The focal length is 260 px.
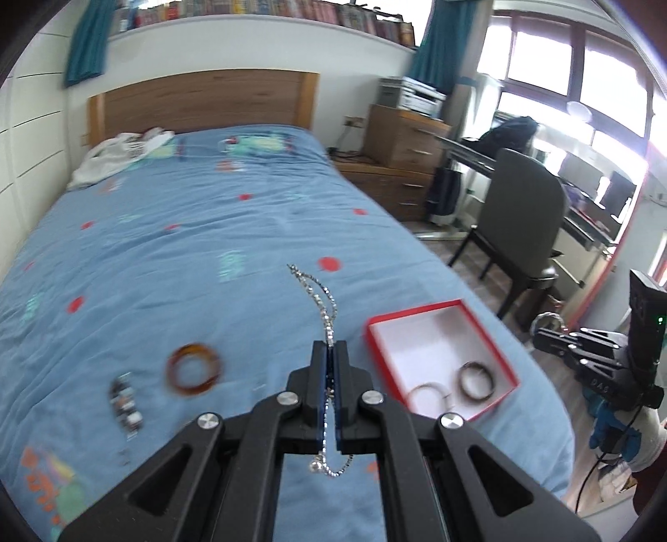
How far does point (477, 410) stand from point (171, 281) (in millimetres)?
570

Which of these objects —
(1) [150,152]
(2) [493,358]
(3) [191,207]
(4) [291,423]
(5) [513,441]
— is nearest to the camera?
(4) [291,423]

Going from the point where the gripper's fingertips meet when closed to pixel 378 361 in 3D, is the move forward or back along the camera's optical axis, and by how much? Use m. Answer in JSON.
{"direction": "forward", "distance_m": 0.232}

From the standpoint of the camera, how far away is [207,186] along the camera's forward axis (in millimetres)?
759

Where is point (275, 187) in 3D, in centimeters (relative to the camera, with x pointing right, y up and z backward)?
(-18.6, 31.6, -81.9)

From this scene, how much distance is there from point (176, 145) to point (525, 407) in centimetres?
159.0

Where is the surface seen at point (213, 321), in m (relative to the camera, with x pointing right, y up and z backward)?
(-0.184, -0.064, -0.370)

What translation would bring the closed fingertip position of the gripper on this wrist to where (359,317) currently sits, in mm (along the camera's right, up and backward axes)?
(50, -28, -301)

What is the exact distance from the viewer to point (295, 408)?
7.3cm

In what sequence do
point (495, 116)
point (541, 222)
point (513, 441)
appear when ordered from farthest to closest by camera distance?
point (495, 116) → point (541, 222) → point (513, 441)

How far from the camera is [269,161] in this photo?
3.499 ft

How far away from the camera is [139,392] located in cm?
25.2

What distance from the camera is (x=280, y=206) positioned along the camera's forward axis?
710 millimetres

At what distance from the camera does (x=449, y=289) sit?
534mm

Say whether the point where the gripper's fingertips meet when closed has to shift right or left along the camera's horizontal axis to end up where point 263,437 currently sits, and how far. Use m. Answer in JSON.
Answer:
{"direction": "left", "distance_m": 0.018}

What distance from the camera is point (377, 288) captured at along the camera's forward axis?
49.1 cm

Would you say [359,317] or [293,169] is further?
[293,169]

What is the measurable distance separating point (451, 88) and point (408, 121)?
63.2 cm

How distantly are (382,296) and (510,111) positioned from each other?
2.115 meters

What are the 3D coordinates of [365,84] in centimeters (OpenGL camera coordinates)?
(25.7, 144.0, -146.8)

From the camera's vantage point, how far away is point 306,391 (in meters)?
0.081

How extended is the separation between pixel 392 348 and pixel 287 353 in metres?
0.165

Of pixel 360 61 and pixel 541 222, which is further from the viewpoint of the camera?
pixel 360 61

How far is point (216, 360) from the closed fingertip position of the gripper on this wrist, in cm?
25.9

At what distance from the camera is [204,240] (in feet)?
1.732
